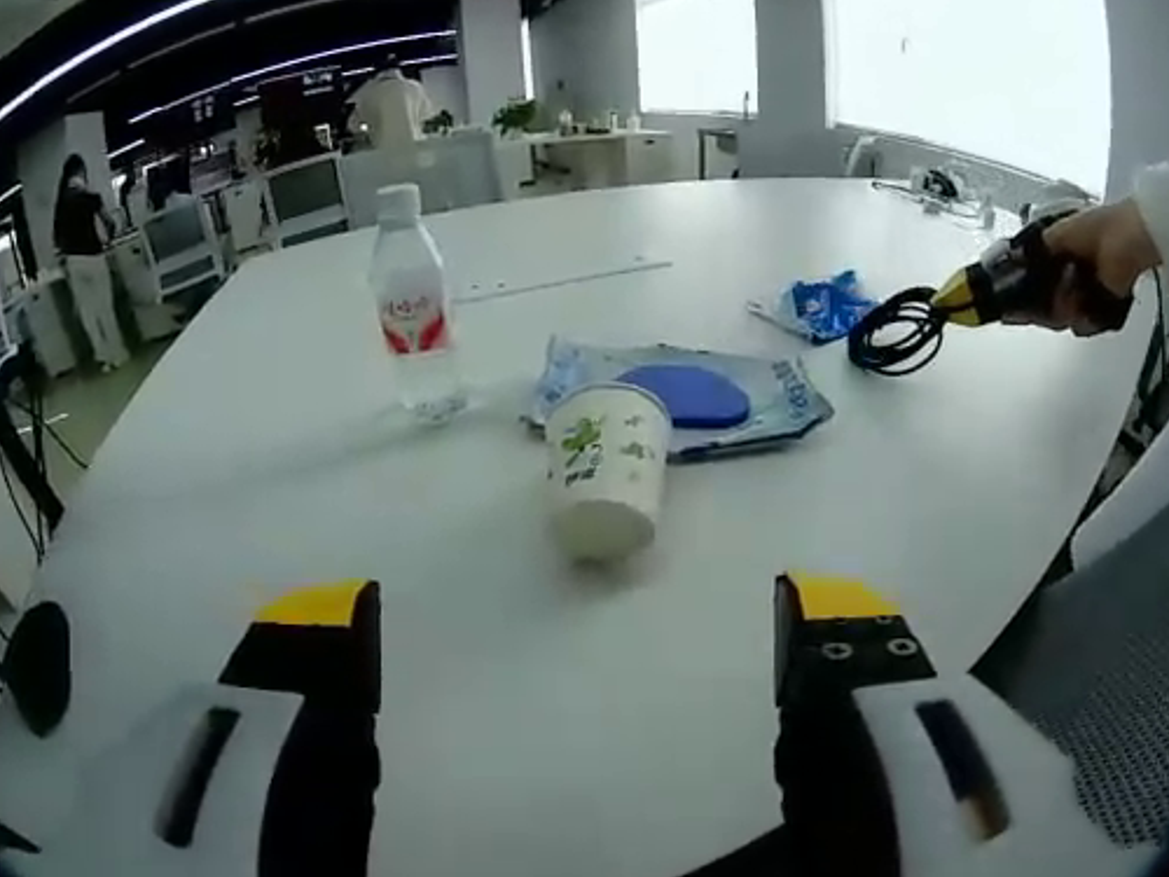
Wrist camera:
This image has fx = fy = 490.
To bring the camera into contact with one of the blue packet at column 814, row 312 or the paper cup, which needs more travel?
the blue packet
After exchanging the two side halves of this picture, would the left half contain the blue packet at column 814, row 312?
yes
If I tell a helper to swap the paper cup with the blue packet at column 814, row 312, in which direction would they carry the paper cup across the image, right or left?
right
After exchanging the positions of the paper cup and the blue packet at column 814, row 312, would the camera see the blue packet at column 814, row 312 as the nearer of the two?
yes
